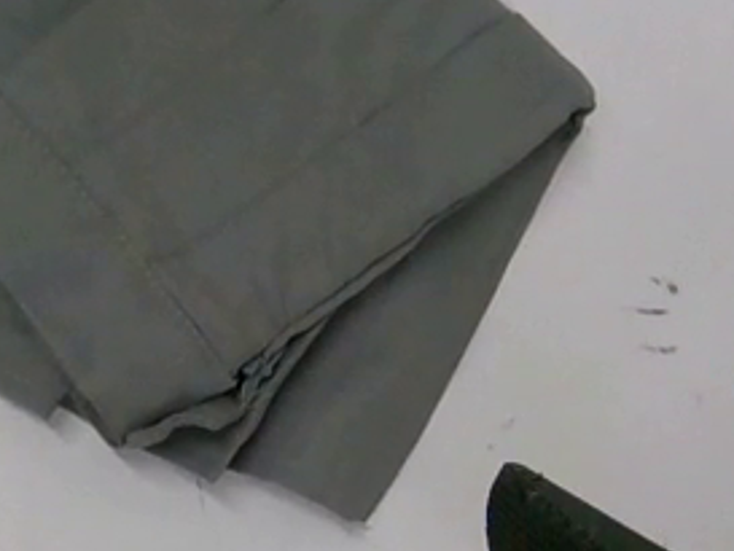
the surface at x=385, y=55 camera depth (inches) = 14
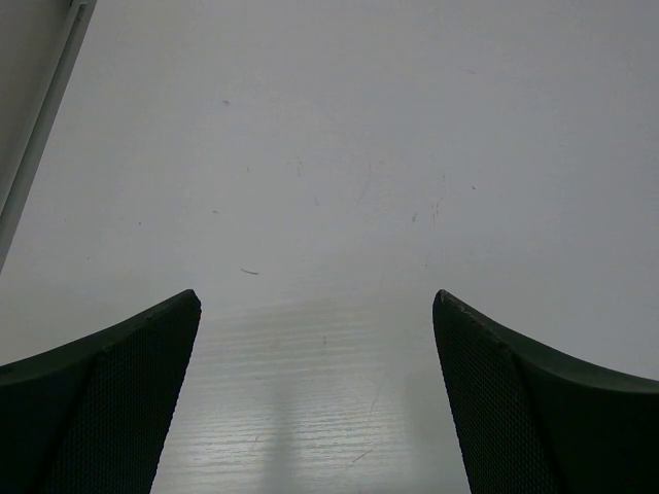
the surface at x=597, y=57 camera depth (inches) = 13
